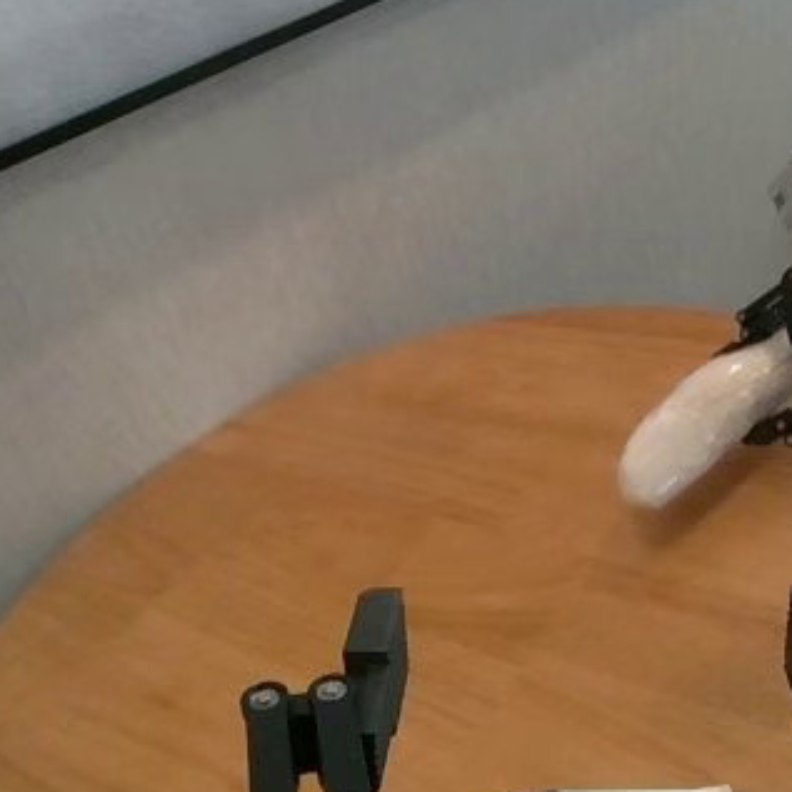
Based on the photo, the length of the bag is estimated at 4.6 inches.
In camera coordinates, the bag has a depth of 20.2 inches.
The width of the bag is 1.7 inches.
